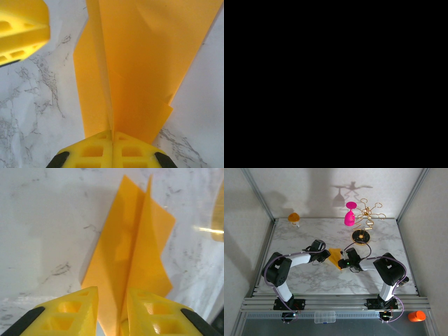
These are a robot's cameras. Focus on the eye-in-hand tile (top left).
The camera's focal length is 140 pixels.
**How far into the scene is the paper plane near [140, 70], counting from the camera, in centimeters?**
9.3 cm

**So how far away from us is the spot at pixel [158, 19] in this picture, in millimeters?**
91 mm

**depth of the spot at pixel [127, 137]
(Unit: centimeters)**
7.9 cm

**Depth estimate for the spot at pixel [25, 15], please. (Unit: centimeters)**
7.4 cm

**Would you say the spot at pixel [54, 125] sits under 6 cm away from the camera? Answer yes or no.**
no

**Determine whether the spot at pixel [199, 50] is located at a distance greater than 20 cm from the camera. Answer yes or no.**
no

